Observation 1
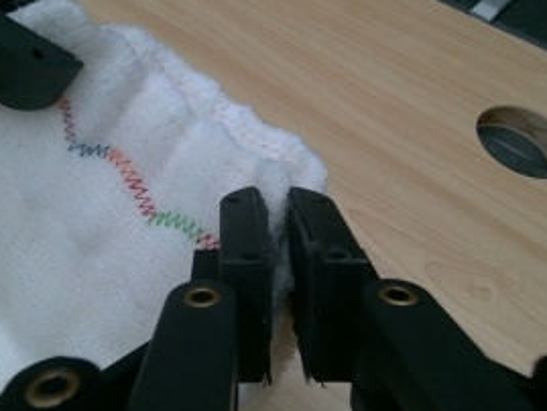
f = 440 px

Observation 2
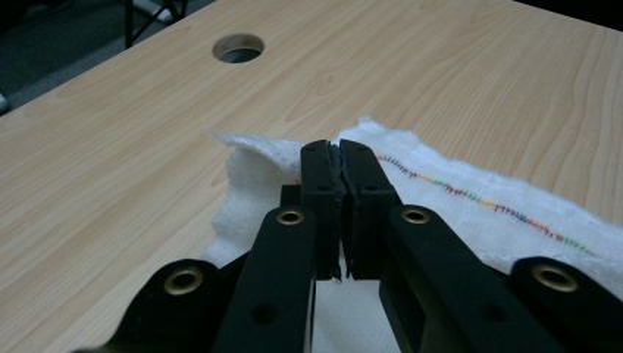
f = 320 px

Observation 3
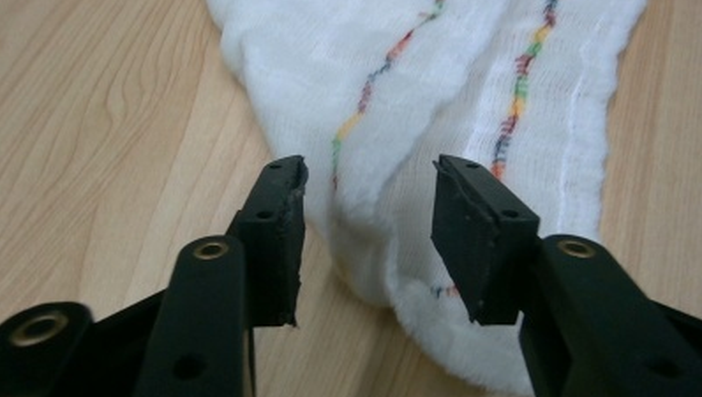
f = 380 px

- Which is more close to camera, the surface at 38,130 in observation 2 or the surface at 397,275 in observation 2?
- The surface at 397,275 in observation 2 is closer.
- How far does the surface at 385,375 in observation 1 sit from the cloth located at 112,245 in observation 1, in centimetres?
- It's about 6.2 cm.
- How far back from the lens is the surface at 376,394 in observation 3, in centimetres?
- That's 10.9 cm.
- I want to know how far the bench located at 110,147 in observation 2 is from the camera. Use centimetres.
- That's 23.4 cm.
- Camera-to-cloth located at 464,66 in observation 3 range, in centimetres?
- Roughly 14.1 cm.
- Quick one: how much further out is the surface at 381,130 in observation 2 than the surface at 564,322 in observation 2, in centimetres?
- Looks like 18.9 cm.
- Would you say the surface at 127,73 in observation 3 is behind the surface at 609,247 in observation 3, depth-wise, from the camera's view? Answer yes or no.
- yes
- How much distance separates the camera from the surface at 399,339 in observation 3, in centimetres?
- Maybe 11.4 cm.
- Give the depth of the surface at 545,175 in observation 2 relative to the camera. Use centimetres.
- The depth is 21.9 cm.
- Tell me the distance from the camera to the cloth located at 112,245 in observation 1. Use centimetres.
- Depth: 9.6 cm.
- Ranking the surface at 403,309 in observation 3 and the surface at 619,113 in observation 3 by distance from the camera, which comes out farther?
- The farther one is the surface at 619,113 in observation 3.
